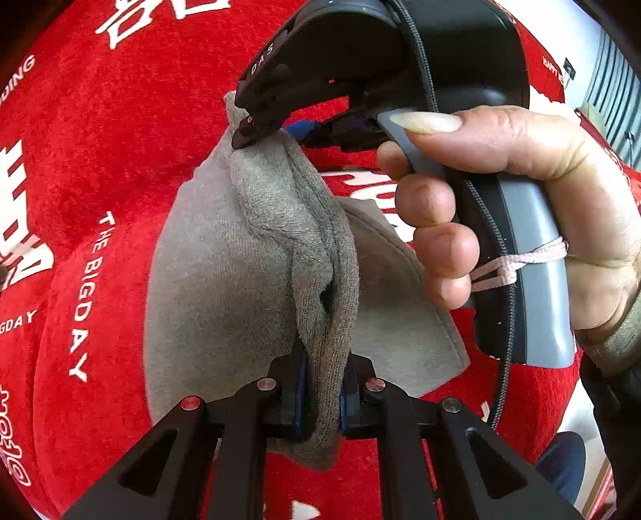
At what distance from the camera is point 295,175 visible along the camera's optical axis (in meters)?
0.143

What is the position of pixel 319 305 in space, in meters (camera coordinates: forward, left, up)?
(0.108, 0.002, -0.014)

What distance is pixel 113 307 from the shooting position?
198 millimetres

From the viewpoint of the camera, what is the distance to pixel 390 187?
379 mm

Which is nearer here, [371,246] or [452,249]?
[452,249]

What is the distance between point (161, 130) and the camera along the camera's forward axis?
231 millimetres

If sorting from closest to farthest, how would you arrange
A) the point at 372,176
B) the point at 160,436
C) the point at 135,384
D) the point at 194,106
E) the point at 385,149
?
the point at 160,436 < the point at 385,149 < the point at 135,384 < the point at 194,106 < the point at 372,176

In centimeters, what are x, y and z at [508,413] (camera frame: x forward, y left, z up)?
(15.4, -17.5, -13.2)

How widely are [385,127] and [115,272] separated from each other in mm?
328

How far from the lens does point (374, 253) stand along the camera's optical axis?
0.237 m

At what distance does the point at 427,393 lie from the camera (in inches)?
6.55

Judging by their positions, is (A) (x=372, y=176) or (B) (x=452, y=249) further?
(A) (x=372, y=176)

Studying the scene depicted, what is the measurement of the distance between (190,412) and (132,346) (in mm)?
177

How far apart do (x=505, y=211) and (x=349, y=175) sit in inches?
14.53

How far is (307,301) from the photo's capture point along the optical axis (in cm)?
10.9

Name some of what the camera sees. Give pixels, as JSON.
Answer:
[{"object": "red blanket", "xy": [100, 168]}, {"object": "grey garment", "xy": [224, 256]}]

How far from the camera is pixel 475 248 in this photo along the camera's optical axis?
0.223 feet

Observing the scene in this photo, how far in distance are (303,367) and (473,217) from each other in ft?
0.272
